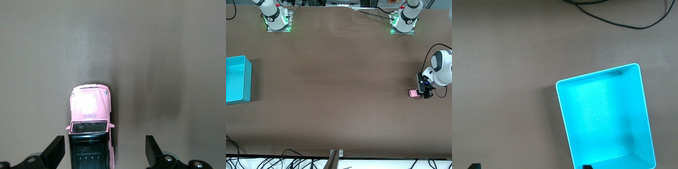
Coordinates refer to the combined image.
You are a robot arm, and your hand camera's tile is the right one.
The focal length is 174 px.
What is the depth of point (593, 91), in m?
0.58
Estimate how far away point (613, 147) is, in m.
0.60
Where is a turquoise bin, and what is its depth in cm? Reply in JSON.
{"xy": [601, 118], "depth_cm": 59.3}
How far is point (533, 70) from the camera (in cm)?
57.9
